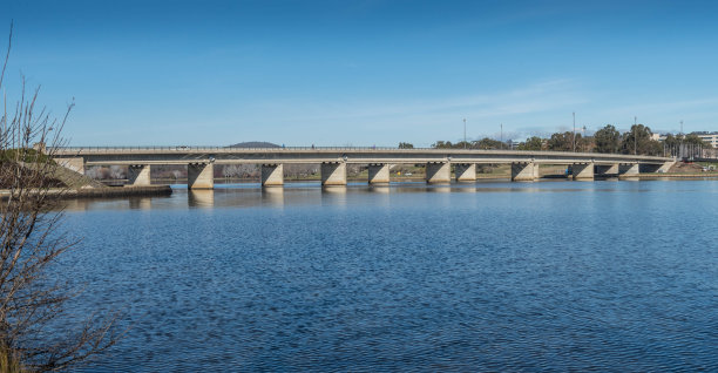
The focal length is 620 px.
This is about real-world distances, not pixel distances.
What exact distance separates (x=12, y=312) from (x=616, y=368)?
18605 mm

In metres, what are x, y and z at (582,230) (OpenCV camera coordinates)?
(16.88, 3.32, 46.59)

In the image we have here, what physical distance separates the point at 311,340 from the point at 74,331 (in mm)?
7727

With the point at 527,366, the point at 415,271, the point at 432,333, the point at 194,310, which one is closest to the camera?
the point at 527,366

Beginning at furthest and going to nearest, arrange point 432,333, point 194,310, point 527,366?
point 194,310 > point 432,333 > point 527,366

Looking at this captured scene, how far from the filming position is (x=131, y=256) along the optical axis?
36.5 metres

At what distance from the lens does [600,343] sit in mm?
17641

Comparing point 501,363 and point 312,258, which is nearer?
point 501,363

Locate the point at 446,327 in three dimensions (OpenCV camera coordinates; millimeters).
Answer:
(2754, 4455, 19438)

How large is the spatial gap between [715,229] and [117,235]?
4546 cm

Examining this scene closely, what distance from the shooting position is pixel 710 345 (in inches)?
679

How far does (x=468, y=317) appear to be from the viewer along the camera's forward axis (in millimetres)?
20656

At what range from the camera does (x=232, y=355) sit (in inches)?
672

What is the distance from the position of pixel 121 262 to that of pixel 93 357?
710 inches

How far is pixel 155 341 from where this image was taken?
1858 cm

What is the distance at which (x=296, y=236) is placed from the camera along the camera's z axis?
45656 mm

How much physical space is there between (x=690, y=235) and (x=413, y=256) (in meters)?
21.1

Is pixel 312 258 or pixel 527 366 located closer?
pixel 527 366

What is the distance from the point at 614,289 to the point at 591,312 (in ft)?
14.0

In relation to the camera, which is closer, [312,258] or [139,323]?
[139,323]

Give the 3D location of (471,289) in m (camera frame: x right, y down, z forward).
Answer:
(4.56, 4.18, 25.12)

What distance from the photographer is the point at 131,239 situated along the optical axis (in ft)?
148

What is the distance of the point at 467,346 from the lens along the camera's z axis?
17.5 m
